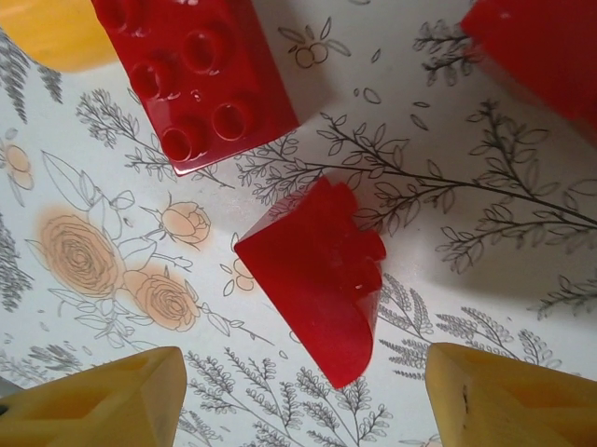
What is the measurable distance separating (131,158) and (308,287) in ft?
0.262

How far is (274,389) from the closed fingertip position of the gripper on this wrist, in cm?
6.5

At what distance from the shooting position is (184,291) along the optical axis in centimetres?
14.1

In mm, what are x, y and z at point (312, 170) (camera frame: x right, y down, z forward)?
(3, -15, 108)

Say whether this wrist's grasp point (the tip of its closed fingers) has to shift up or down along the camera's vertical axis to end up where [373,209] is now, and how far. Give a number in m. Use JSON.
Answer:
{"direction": "up", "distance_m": 0.039}

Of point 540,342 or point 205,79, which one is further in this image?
point 540,342

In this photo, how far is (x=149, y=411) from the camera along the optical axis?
7.4 cm

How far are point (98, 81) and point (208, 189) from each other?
49mm

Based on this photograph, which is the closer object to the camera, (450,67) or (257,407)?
(450,67)

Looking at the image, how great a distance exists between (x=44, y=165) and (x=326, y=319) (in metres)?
0.122

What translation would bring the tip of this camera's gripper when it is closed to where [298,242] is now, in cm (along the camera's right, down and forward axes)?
(-0.2, -3.1, -1.1)

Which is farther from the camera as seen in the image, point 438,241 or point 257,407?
point 257,407

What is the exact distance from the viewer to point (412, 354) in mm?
123

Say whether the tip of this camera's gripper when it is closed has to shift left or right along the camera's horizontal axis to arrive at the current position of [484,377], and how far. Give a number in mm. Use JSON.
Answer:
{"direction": "right", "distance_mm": 35}

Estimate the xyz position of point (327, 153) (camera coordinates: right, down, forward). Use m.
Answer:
(0.008, -0.020, 0.104)

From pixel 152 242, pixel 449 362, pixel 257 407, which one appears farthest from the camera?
pixel 257 407

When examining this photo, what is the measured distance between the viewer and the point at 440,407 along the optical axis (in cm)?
8.6

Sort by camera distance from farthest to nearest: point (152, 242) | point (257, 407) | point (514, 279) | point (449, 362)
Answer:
1. point (257, 407)
2. point (152, 242)
3. point (514, 279)
4. point (449, 362)

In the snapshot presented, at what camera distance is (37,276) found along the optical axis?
0.162 metres

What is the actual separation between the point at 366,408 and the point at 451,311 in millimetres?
55

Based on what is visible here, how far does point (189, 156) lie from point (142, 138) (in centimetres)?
4.0

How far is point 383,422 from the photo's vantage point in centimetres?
13.9

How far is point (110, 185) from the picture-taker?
0.428 feet

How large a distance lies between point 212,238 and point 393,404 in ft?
0.297

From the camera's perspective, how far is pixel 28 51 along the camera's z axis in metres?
0.102

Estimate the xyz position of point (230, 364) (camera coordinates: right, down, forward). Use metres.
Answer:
(-0.029, 0.058, 0.150)

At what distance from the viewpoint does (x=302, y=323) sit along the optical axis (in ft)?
0.290
